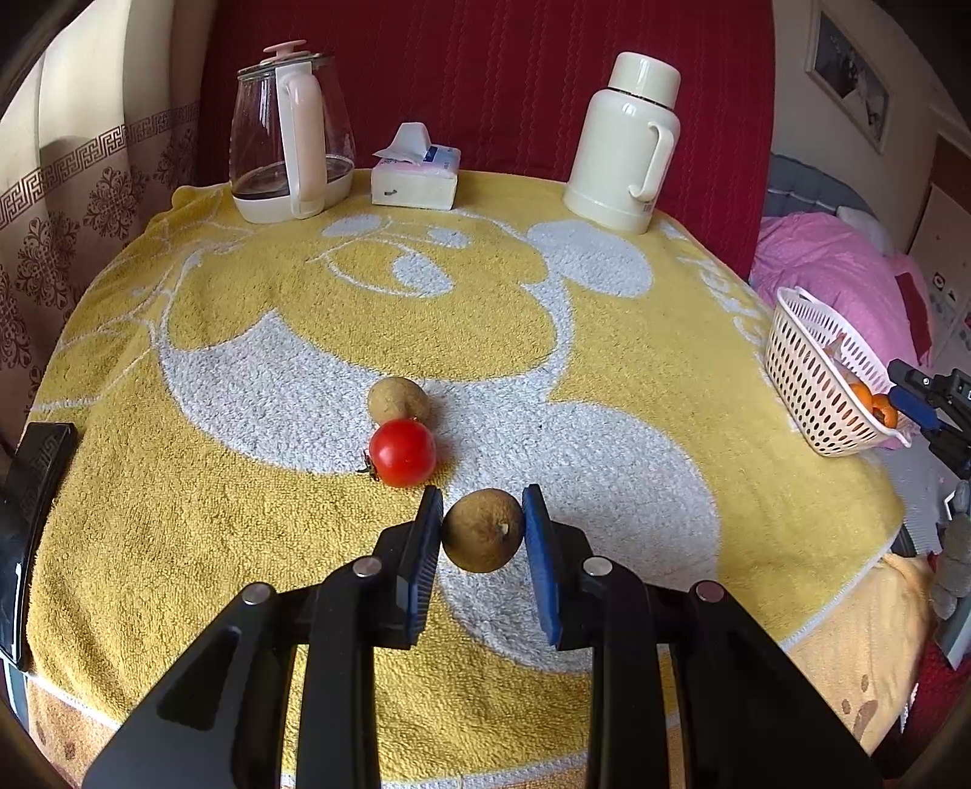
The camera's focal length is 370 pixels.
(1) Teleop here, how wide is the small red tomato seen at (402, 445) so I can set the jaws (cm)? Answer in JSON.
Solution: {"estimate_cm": 2.8}
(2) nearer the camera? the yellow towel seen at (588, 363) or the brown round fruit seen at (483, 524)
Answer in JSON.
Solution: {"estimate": "brown round fruit"}
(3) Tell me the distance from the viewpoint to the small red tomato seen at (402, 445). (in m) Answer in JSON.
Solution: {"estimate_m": 0.148}
